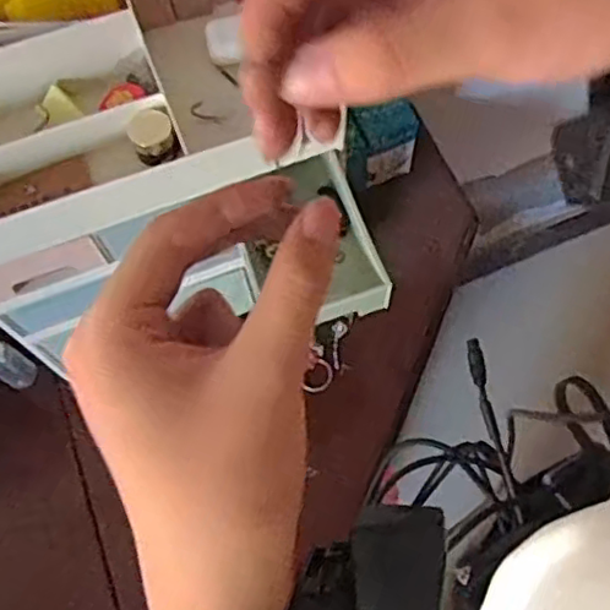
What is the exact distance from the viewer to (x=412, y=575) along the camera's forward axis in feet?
0.78

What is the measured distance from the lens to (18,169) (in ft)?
1.86

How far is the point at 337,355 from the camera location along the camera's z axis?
30.84 inches

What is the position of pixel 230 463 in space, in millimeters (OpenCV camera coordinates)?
(-21, 44, 213)

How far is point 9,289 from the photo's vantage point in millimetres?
598

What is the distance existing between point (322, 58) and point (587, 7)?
2.75 inches

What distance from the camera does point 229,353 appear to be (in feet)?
0.72

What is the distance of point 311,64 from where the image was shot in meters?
0.19

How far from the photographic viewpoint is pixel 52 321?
661 millimetres

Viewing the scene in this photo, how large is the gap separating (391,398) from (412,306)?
0.326 feet

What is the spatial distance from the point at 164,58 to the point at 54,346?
0.28m

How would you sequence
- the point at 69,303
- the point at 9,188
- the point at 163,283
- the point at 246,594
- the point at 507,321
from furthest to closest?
the point at 507,321 > the point at 69,303 > the point at 9,188 > the point at 163,283 > the point at 246,594

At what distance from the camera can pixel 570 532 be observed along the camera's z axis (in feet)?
1.28

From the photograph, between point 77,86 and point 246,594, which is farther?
point 77,86

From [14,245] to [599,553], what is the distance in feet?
1.41

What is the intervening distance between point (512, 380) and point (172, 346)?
2.048ft

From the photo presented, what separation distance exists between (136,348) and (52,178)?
1.318 feet

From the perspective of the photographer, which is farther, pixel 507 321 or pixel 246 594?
pixel 507 321

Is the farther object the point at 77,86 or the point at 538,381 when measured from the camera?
the point at 538,381

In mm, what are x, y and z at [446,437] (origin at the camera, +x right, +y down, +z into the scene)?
(148, 139, 779)

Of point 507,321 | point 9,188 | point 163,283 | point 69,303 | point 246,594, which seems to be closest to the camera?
point 246,594

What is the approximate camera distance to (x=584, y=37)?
188mm

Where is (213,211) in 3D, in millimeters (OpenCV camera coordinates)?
(-29, -30, 239)
